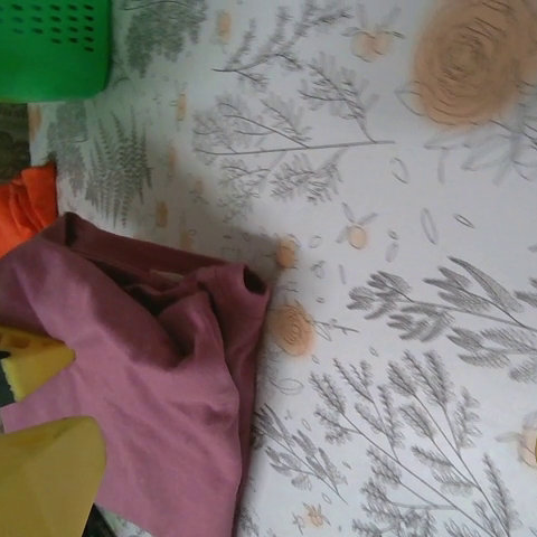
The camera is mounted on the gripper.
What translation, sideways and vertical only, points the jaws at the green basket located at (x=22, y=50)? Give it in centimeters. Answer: 20.2 cm left, 8.2 cm up.
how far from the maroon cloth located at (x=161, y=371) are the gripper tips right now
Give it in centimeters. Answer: About 13.3 cm.
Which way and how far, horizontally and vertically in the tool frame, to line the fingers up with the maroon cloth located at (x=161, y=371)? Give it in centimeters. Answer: 7.2 cm left, 5.8 cm down.
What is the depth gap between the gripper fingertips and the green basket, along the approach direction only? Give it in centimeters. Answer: About 26.7 cm.
